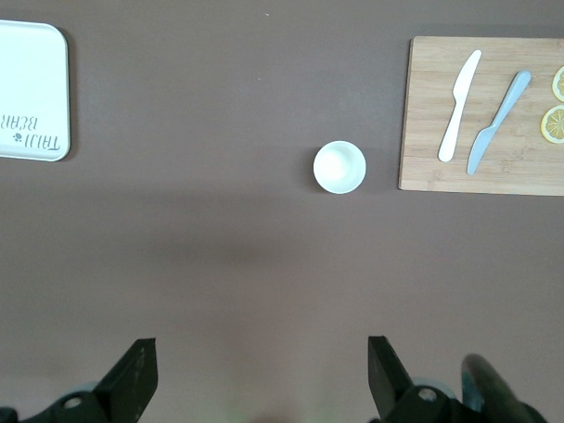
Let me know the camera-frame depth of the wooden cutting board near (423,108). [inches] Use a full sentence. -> The wooden cutting board near (423,108) has a depth from the camera of 22.4 inches.
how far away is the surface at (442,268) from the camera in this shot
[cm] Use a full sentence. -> The surface at (442,268) sits 62.4 centimetres from the camera.
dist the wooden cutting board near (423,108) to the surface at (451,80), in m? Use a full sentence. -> The surface at (451,80) lies at a distance from the wooden cutting board near (423,108) of about 0.060 metres.
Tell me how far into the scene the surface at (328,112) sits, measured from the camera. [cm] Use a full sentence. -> In this image, the depth of the surface at (328,112) is roughly 58.9 centimetres.
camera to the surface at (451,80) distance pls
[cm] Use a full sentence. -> Along the camera's viewing axis, the surface at (451,80) is 56.0 centimetres out.
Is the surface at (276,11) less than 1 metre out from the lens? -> yes
